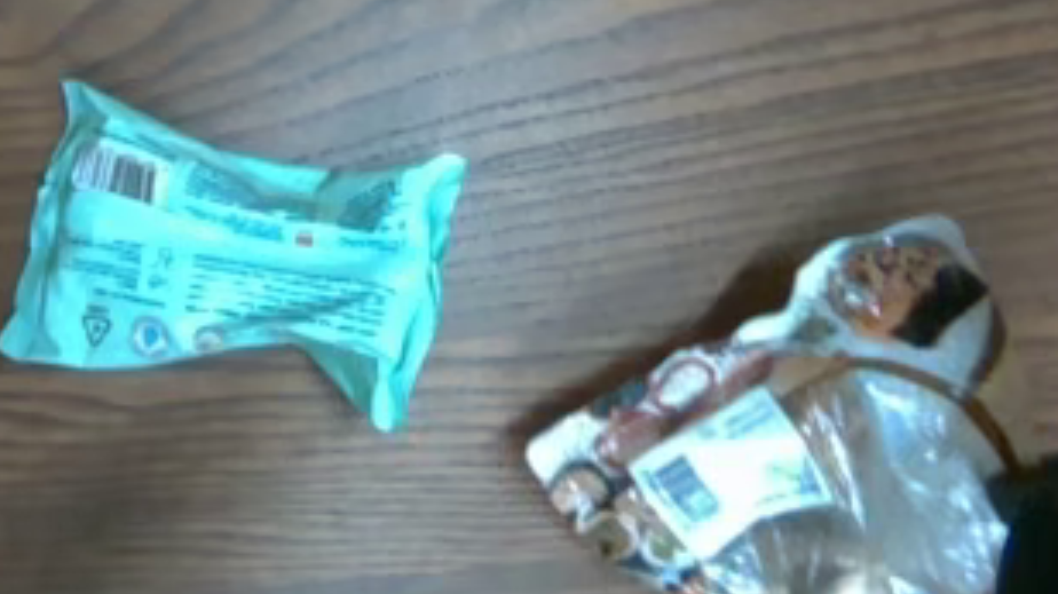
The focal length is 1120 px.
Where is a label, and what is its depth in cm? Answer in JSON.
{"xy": [726, 475], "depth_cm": 34.8}
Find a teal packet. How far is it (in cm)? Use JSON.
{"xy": [207, 252], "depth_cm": 32.6}
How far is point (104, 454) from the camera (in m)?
0.35
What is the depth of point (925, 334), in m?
0.35
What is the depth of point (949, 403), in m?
0.35
